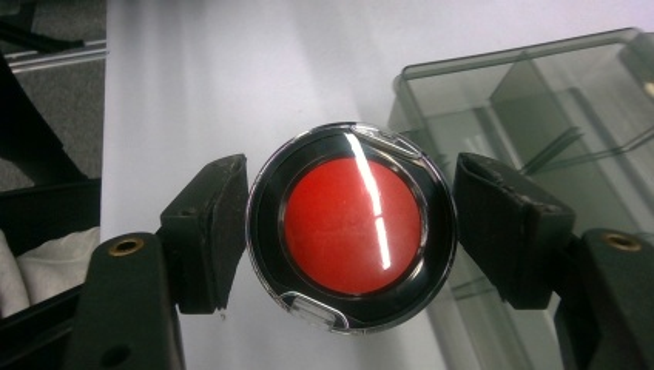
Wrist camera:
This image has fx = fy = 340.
Query: i need the depth for the round red disc at <352, 227>
Result: 8.6 cm.
Query: How wide is the round red disc at <352, 227> where the fingers would close on it?
Result: 3.5 cm.
